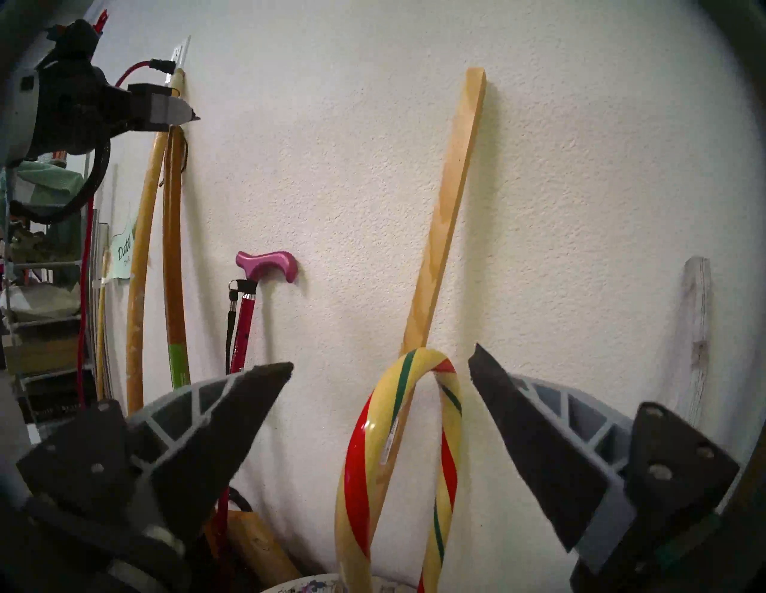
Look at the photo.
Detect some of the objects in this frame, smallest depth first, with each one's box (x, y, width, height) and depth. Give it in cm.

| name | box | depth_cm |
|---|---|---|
| striped candy cane | [335, 348, 127, 245] | 17.5 |
| wooden stick | [370, 68, 116, 470] | 27.0 |
| wooden stick | [126, 68, 58, 346] | 37.6 |
| wooden plank | [227, 510, 75, 78] | 41.6 |
| pink handled walking cane | [216, 251, 82, 298] | 41.7 |
| wooden stick | [162, 126, 28, 263] | 46.0 |
| green paper sign | [105, 216, 31, 66] | 65.3 |

